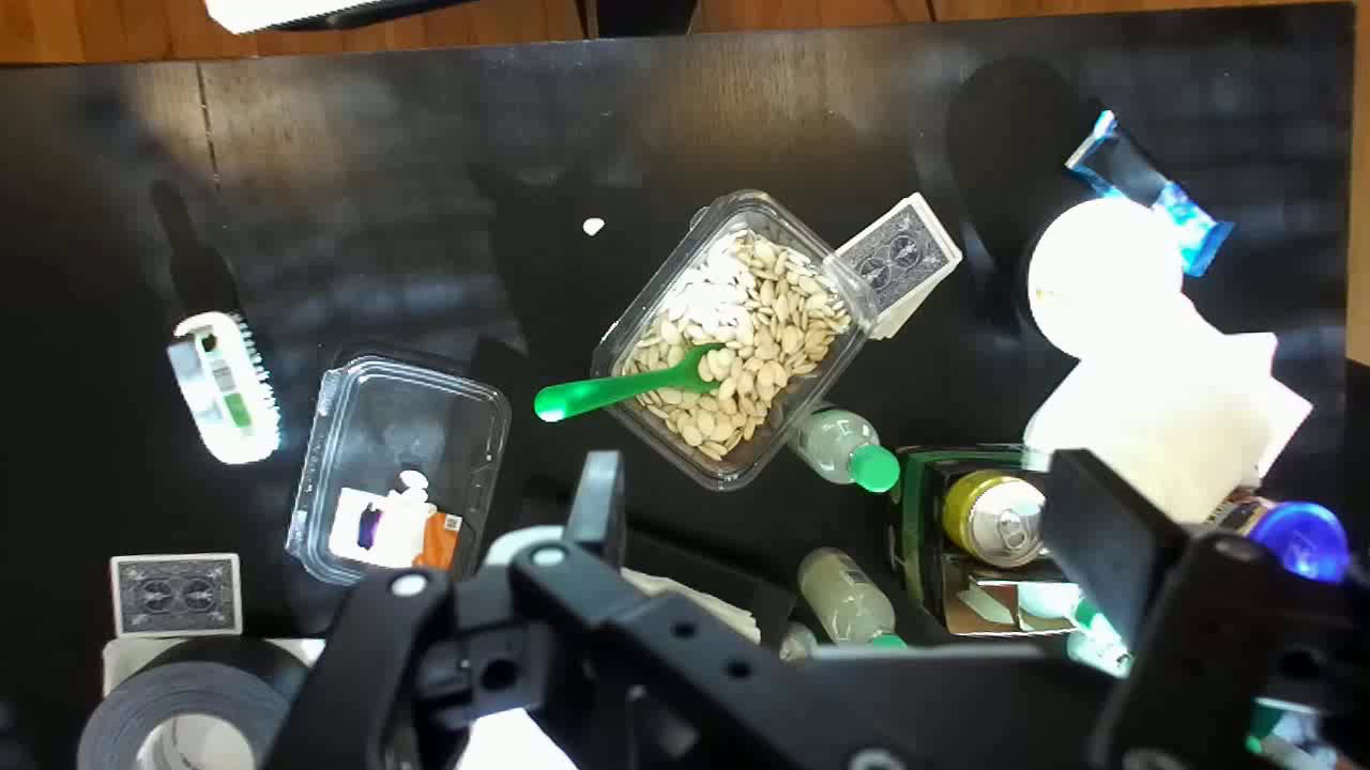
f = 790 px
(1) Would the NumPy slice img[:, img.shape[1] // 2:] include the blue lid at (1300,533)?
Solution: yes
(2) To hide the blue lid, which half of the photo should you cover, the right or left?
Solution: right
